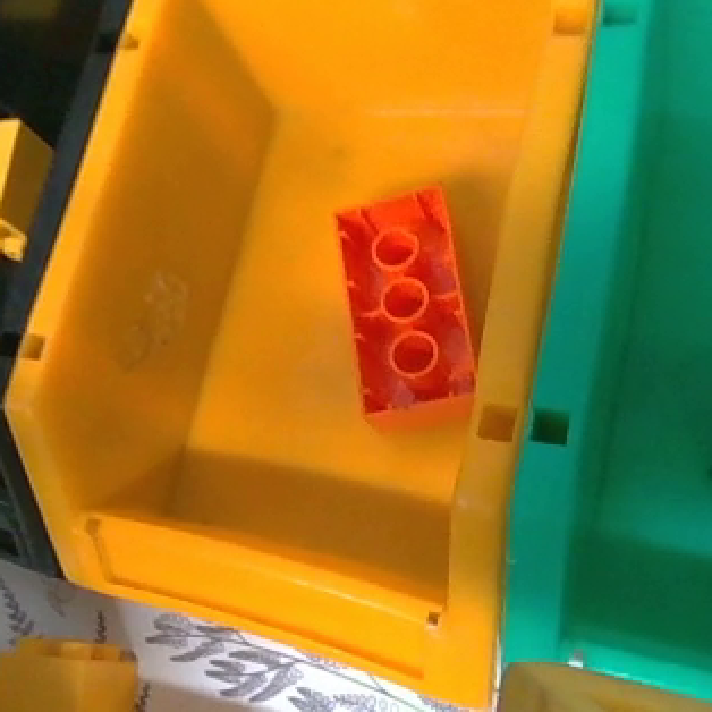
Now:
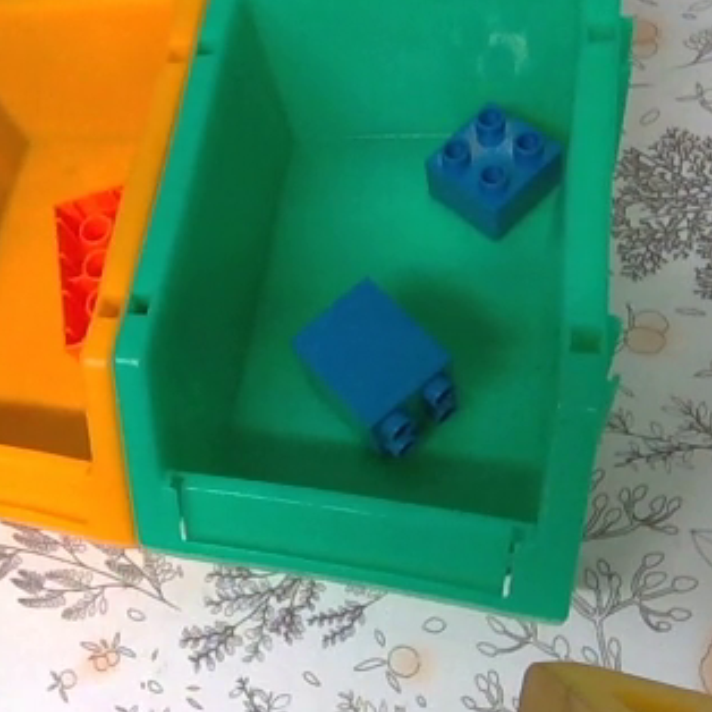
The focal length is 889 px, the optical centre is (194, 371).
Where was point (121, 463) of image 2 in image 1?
[494, 627]
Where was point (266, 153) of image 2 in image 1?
[654, 148]
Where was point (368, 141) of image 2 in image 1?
out of view
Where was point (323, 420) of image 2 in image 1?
out of view
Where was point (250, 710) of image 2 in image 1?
out of view
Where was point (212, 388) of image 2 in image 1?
[593, 499]
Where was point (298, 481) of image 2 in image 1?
[702, 620]
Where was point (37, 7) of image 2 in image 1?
out of view
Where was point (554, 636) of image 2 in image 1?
out of view
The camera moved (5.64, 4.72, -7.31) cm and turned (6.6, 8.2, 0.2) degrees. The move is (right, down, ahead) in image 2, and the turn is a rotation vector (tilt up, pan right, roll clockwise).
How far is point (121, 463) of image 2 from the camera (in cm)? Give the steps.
In image 1: (494, 627)
Lens distortion: small
With the camera's turn undone = (494, 627) rotated by (-6.6, -8.2, -0.2) degrees = (368, 729)
Shift in y = 729 - 463 = 266 px
Pixels from centre = 729 - 371 = 358 px
Depth = (focal length · move down - pixels from centre · move ahead) / shift = (889 · 4.72 - 358 · (-7.31)) / 266 = (4196.08 - (-2616.98)) / 266 = 6813.06 / 266 = 25.6 cm
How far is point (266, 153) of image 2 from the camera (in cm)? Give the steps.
In image 1: (654, 148)
Lens distortion: small
With the camera's turn undone = (654, 148) rotated by (-6.6, -8.2, -0.2) degrees = (495, 263)
Shift in x = 495 - 266 = 229 px
Pixels from centre = 495 - 194 = 301 px
Depth = (focal length · move right - pixels from centre · move ahead) / shift = (889 · 5.64 - 301 · (-7.31)) / 229 = (5013.96 - (-2200.31)) / 229 = 7214.27 / 229 = 31.5 cm
